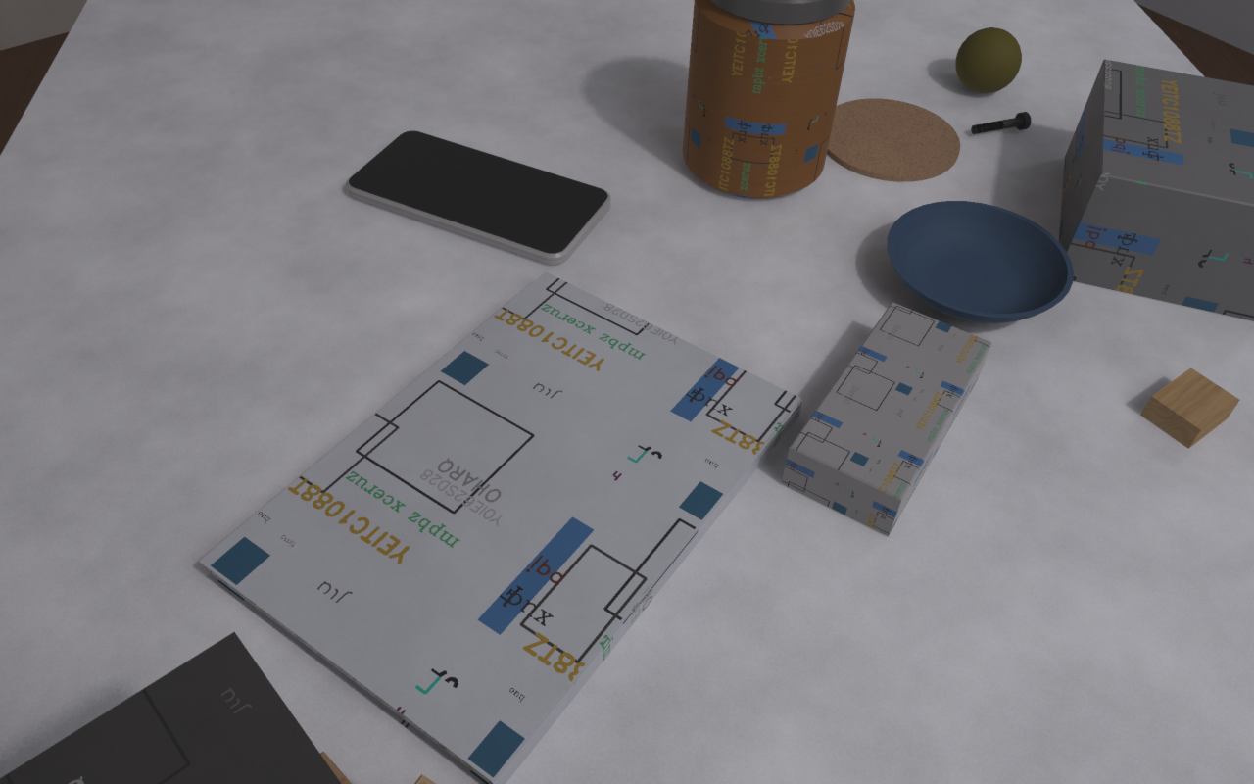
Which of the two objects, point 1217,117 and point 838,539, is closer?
point 838,539

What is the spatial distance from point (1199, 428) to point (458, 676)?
35.8 centimetres

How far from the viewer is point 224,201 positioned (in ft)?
1.976

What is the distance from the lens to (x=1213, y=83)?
591mm

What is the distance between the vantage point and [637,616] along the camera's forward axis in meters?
0.417

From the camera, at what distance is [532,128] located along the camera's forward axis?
26.15 inches

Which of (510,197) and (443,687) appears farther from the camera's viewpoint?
(510,197)

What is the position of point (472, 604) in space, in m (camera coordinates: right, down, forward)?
(-0.061, 0.084, 0.407)

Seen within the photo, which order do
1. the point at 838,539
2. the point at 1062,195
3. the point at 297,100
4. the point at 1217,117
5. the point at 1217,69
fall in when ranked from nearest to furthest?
the point at 838,539 → the point at 1217,117 → the point at 1062,195 → the point at 297,100 → the point at 1217,69

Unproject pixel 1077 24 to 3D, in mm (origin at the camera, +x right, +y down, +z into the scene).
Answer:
(345, -282, 785)

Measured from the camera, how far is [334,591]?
40.9 centimetres

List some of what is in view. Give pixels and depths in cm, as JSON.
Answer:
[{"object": "box", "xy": [886, 417], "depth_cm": 46.2}, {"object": "coaster", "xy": [892, 140], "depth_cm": 65.9}]

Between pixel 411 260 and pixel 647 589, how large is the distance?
9.96 inches

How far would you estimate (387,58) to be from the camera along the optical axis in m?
0.720

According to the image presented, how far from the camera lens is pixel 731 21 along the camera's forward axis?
0.543m

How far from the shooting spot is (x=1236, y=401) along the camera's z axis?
494mm

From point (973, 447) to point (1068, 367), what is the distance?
8.3cm

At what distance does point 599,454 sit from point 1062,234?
317 millimetres
